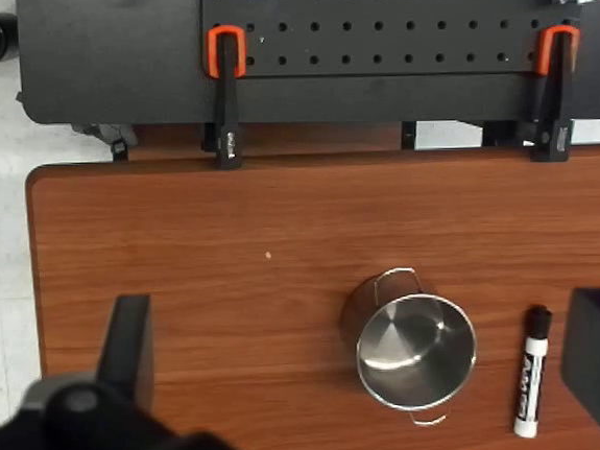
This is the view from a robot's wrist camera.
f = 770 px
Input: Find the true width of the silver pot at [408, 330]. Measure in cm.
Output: 11.6 centimetres
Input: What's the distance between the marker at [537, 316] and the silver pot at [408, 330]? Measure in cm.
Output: 12.1 centimetres
